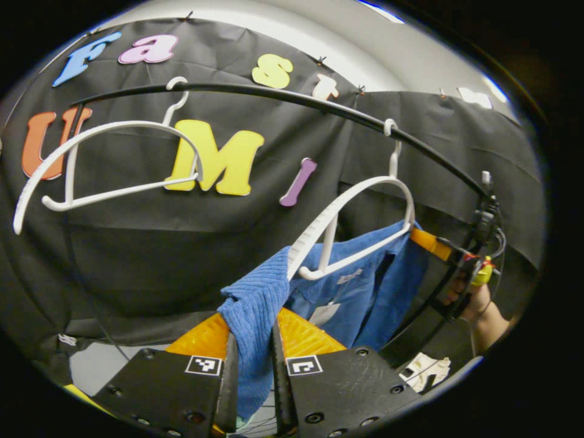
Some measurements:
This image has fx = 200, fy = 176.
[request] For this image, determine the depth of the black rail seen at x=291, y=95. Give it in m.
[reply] 0.187m
